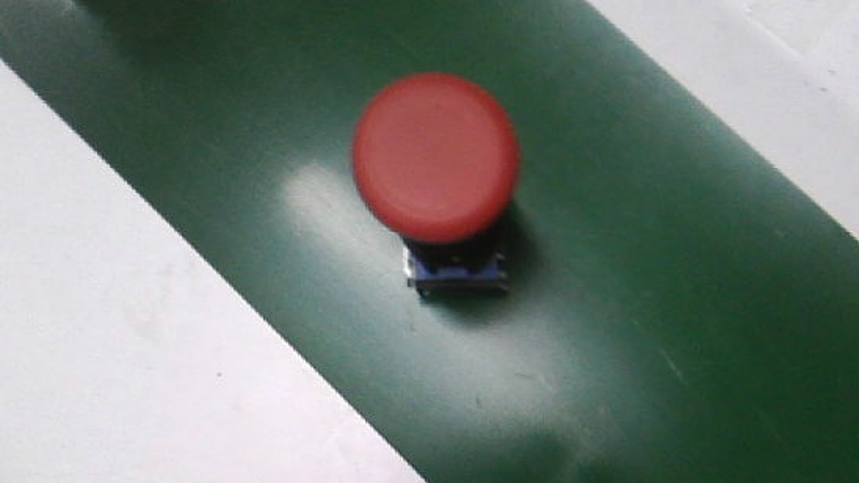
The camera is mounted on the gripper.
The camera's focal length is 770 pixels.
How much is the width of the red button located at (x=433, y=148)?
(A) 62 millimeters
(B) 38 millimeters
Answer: B
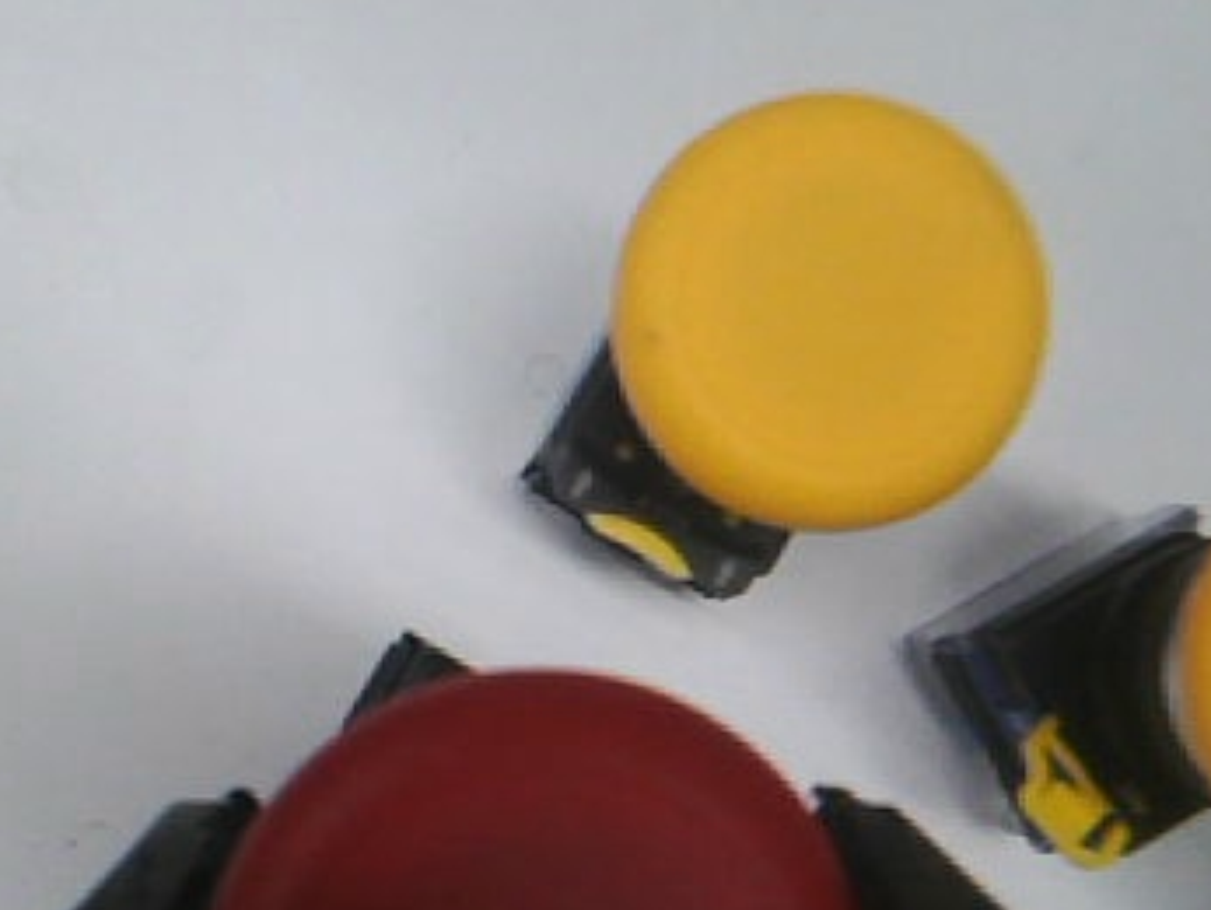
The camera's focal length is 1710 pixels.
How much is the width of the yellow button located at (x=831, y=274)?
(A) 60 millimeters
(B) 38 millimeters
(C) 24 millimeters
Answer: B
